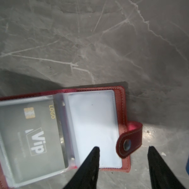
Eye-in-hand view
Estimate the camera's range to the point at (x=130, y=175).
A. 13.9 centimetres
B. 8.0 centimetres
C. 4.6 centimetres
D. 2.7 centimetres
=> A
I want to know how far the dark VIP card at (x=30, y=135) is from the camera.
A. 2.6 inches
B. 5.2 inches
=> B
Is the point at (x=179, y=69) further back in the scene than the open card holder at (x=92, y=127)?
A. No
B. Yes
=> A
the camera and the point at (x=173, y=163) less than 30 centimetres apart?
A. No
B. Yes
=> B
